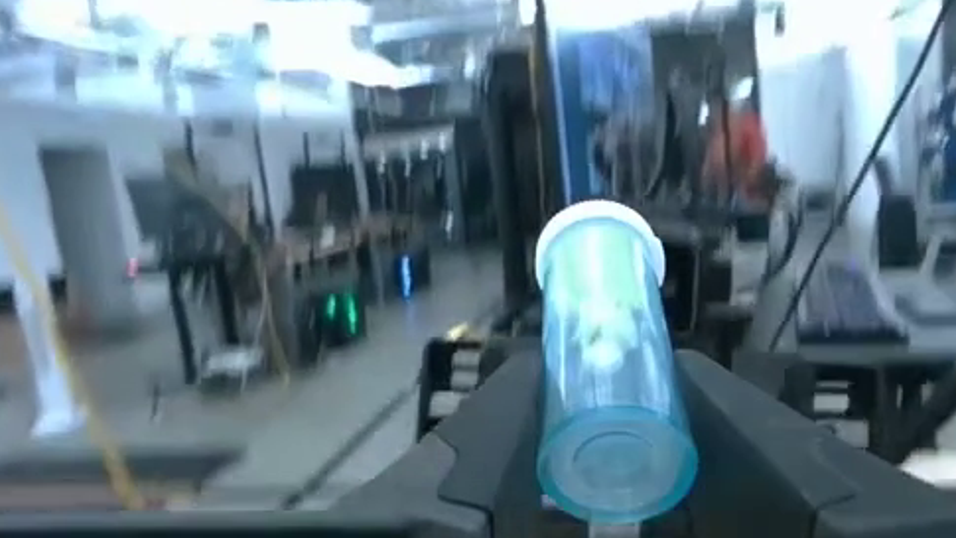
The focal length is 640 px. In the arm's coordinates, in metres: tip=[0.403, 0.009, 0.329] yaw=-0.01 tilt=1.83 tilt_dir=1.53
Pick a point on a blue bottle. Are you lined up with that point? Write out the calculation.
Blue bottle: at (606, 385)
Going straight down, the gripper lands at: (611, 383)
Gap right in the image ≈ -0.003 m
Gap up in the image ≈ -0.023 m
Image right, in the arm's axes = (cos(yaw), sin(yaw)) = (cos(-0.01), sin(-0.01)) = (1.000, -0.010)
Image up, in the arm's axes = (-sin(yaw), cos(yaw)) = (0.010, 1.000)
Move = gap right × image right + gap up × image up = -0.003 × (1.000, -0.010) + (-0.023) × (0.010, 1.000) = (-0.003, -0.023) m
Target = tip + move = (0.403, 0.009) + (-0.003, -0.023) = (0.400, -0.014) m
Length of the move = √((-0.003)² + (-0.023)²) = 0.023 m
Lined up (within 0.02 m)? 0.023 ≥ 0.02, so no
